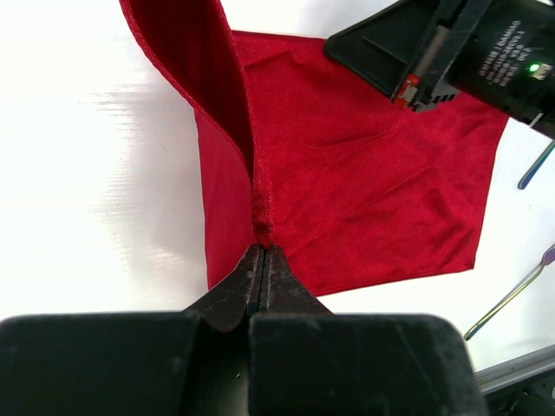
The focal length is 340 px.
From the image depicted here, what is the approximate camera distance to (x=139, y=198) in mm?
265

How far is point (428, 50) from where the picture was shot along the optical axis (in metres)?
0.199

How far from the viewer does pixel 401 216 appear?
35.0 centimetres

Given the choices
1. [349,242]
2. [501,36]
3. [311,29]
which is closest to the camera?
[501,36]

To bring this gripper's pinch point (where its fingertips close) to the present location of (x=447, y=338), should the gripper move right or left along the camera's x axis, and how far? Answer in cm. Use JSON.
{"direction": "right", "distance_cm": 2.2}

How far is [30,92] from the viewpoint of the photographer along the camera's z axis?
223mm

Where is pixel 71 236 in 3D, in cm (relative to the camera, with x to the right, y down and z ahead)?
(-15.8, 1.8, 25.6)

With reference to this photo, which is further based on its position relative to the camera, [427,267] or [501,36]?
[427,267]

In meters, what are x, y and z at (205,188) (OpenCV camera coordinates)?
(-0.060, -0.019, 0.271)

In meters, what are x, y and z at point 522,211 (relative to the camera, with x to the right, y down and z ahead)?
(0.305, -0.002, 0.422)

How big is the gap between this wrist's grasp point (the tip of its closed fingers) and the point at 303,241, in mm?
170

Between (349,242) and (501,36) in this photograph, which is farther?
(349,242)

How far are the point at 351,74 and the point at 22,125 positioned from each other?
24.6 cm

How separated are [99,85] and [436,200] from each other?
328 mm

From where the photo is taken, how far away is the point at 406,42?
22.1 centimetres

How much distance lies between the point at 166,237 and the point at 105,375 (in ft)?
0.860

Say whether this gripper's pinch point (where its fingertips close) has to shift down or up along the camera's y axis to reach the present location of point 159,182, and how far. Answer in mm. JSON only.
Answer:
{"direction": "up", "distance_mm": 40}

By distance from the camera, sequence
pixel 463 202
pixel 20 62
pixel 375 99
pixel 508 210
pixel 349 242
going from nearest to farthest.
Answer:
pixel 20 62 < pixel 375 99 < pixel 349 242 < pixel 463 202 < pixel 508 210

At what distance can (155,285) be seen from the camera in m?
0.288

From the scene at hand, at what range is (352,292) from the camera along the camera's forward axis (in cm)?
36.1

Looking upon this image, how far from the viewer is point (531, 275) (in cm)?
46.3

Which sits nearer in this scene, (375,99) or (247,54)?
(247,54)

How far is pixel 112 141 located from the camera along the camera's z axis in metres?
0.247

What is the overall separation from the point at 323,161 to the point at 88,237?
7.91 inches

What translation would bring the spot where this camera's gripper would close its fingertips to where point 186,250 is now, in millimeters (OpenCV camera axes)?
(-73, 16, 140)

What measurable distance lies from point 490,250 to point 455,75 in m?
0.298

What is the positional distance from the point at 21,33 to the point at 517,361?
2.271ft
